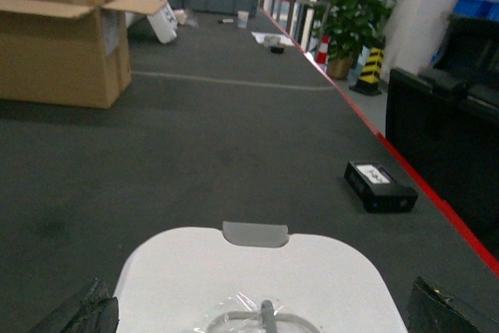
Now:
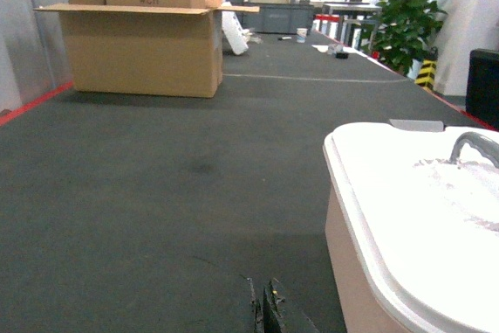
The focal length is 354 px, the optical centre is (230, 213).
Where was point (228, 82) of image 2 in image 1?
[137, 84]
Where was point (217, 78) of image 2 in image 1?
[119, 82]
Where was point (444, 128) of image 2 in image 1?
[287, 239]
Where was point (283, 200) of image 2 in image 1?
hidden
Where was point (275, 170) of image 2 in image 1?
[141, 229]
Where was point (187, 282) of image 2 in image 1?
out of view
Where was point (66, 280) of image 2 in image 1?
out of view
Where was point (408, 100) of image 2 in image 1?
[328, 117]
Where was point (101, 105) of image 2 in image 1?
out of view
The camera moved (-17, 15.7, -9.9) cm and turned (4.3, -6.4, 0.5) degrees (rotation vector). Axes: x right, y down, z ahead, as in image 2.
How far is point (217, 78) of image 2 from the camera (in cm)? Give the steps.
Same point in image 1: (119, 82)
Lens distortion: small
With the camera's turn undone = (119, 82) rotated by (-4.3, 6.4, -0.5) degrees = (162, 115)
Disparity in x = 162 - 217 = -55 px
Pixels from centre = 162 - 230 = -68 px
Depth = (focal length * move right - pixels from centre * move ahead) / disparity = (354 * (-17) - (-68) * (-9.9)) / (-55) = (-6018 - 673.2) / (-55) = -6691.2 / (-55) = 121.7 cm
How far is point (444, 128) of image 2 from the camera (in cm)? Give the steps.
Same point in image 1: (287, 239)
Lens distortion: small
With the camera's turn undone = (287, 239) rotated by (-4.3, 6.4, -0.5) degrees = (330, 266)
Disparity in y = 266 - 128 = 138 px
Pixels from centre = 266 - 213 = 53 px
Depth = (focal length * move down - pixels from centre * move ahead) / disparity = (354 * 15.7 - 53 * (-9.9)) / 138 = (5557.8 - (-524.7)) / 138 = 6082.5 / 138 = 44.1 cm
